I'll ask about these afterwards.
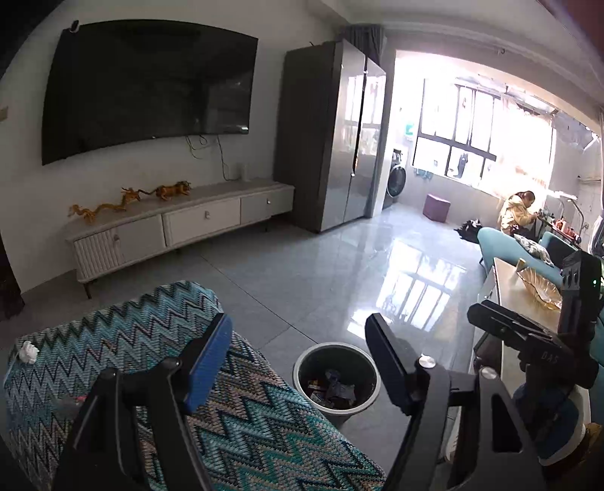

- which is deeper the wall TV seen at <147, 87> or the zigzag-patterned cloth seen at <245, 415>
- the wall TV
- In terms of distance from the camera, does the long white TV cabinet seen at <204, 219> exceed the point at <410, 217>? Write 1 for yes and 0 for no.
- 0
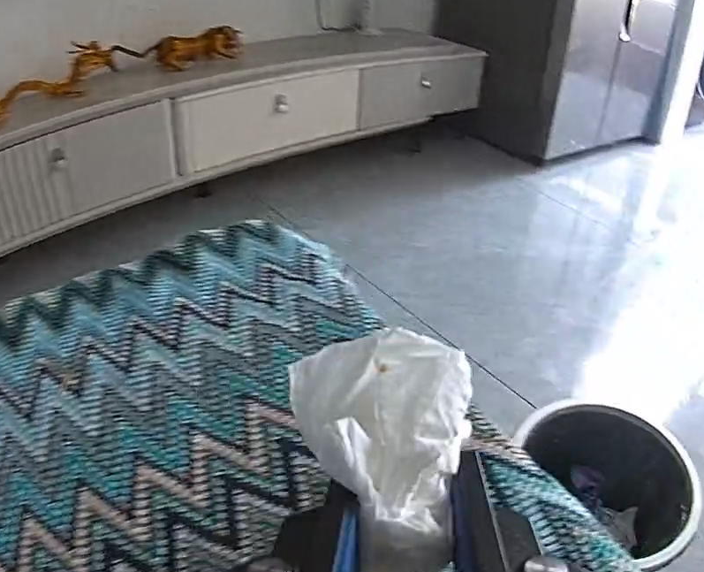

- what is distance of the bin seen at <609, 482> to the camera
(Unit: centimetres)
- roughly 64 cm
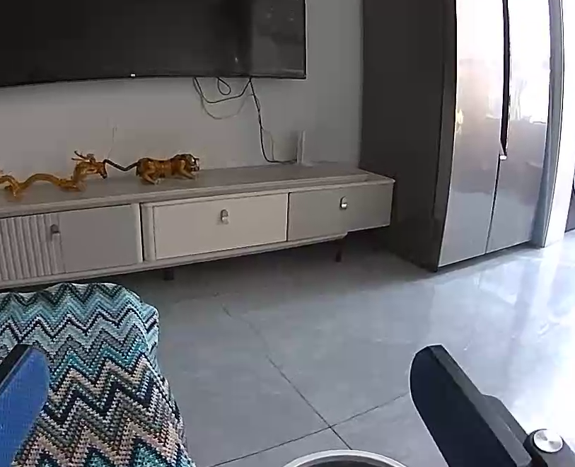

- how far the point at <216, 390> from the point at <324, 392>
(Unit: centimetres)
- roughly 29 cm
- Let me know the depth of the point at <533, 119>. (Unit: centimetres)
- roughly 201 cm
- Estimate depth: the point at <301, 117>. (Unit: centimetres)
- roughly 203 cm
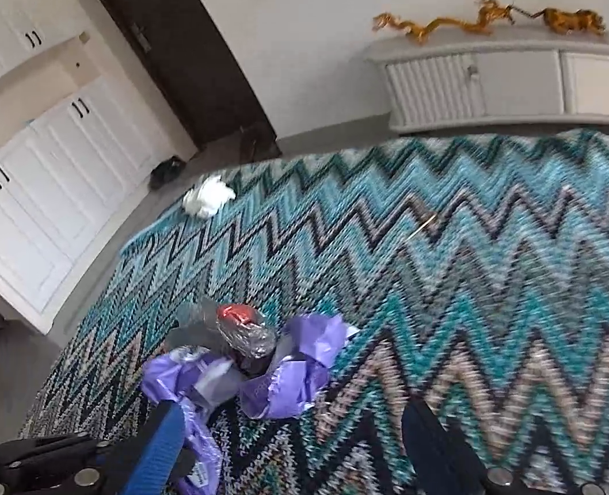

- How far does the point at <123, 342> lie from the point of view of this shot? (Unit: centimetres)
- roughly 28 cm
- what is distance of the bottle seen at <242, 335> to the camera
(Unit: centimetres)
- roughly 19 cm
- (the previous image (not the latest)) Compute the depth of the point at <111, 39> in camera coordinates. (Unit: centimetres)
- roughly 144 cm
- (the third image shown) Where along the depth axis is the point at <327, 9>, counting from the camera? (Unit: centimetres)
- roughly 193 cm
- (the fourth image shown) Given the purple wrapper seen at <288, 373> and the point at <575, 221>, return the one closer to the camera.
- the purple wrapper seen at <288, 373>
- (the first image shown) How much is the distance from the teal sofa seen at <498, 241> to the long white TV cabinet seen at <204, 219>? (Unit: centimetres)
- roughly 241 cm
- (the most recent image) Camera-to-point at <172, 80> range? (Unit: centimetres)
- roughly 217 cm
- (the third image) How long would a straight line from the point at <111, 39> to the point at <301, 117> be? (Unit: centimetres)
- roughly 96 cm
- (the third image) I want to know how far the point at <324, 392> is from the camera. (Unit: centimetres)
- roughly 113 cm
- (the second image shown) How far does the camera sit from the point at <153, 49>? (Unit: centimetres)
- roughly 134 cm
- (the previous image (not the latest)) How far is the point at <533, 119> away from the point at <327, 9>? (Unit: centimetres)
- roughly 123 cm
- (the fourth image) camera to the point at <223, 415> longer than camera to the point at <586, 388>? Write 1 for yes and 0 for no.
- 1
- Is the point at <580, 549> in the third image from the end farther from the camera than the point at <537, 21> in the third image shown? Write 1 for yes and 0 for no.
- 0
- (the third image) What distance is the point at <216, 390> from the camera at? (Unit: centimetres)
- roughly 111 cm
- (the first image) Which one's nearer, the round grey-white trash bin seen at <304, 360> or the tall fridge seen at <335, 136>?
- the round grey-white trash bin
